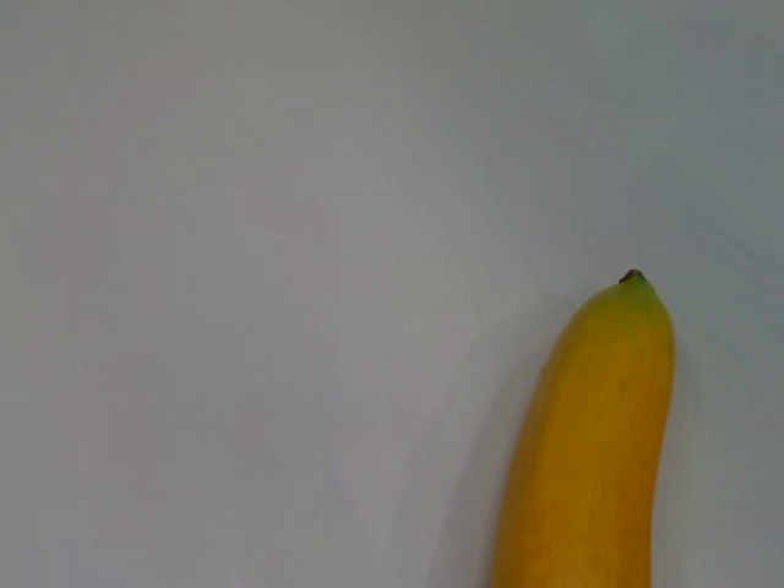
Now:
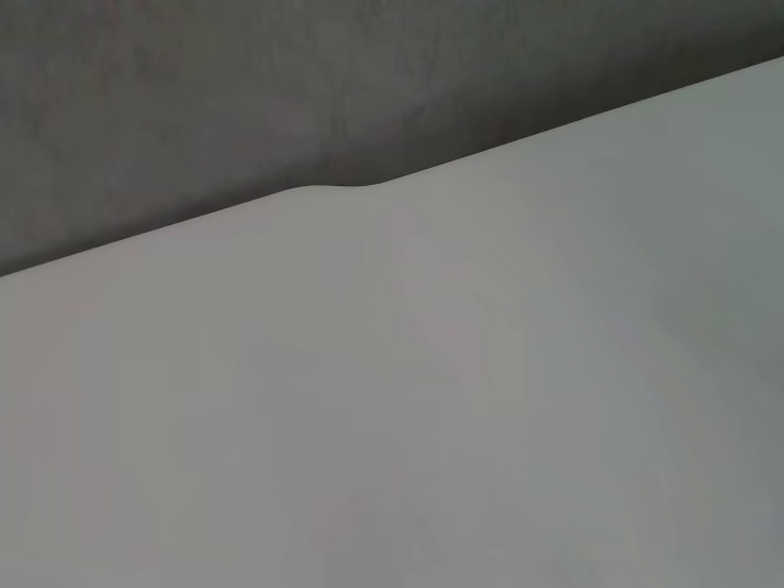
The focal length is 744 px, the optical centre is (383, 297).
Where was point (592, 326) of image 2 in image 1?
[451, 103]
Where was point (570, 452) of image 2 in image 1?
[416, 230]
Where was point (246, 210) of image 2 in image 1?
out of view
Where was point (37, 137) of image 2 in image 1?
out of view
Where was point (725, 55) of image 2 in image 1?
out of view
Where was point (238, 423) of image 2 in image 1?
[17, 187]
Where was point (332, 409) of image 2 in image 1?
[140, 177]
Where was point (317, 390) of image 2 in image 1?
[122, 155]
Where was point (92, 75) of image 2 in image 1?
out of view
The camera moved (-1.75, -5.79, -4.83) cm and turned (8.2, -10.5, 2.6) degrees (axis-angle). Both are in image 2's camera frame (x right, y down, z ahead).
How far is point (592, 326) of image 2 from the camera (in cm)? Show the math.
In image 1: (451, 103)
Lens distortion: small
Without the rotation = (451, 103) rotated by (-8.2, 10.5, -2.6) degrees = (582, 203)
Parallax in y = 203 - 326 = -123 px
Pixels from centre = 203 - 297 = -94 px
Depth = (focal length · move down - pixels from centre · move ahead) / parallax = (744 · (-5.79) - (-94) · (-4.83)) / (-123) = (-4307.76 - 454.02) / (-123) = -4761.78 / (-123) = 38.7 cm
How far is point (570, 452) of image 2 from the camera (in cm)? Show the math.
In image 1: (416, 230)
Lens distortion: small
Without the rotation = (416, 230) rotated by (-8.2, 10.5, -2.6) degrees = (554, 332)
Parallax in y = 332 - 452 = -120 px
Pixels from centre = 332 - 297 = 35 px
Depth = (focal length · move down - pixels from centre · move ahead) / parallax = (744 · (-5.79) - 35 · (-4.83)) / (-120) = (-4307.76 - (-169.05)) / (-120) = -4138.71 / (-120) = 34.5 cm
